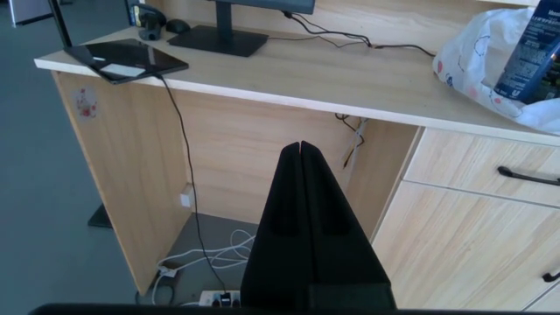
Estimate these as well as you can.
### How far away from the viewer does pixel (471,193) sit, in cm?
roughly 60.9 centimeters

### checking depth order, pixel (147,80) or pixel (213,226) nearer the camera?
pixel (147,80)

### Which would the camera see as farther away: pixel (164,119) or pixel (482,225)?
pixel (164,119)

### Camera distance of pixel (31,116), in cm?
roughly 198.3 centimeters

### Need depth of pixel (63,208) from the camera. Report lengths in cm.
roughly 148.6 centimeters

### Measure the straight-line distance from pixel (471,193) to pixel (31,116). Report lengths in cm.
roughly 259.4 centimeters

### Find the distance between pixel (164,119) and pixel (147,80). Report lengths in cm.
roughly 52.9 centimeters

